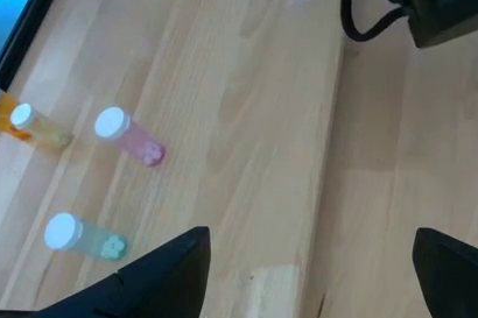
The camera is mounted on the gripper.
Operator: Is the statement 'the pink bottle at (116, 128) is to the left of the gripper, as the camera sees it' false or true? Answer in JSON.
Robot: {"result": "true"}
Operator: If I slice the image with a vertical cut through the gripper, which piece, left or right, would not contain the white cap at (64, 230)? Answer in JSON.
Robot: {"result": "right"}
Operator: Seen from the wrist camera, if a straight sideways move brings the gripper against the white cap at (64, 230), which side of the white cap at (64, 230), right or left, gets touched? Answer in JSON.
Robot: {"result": "right"}
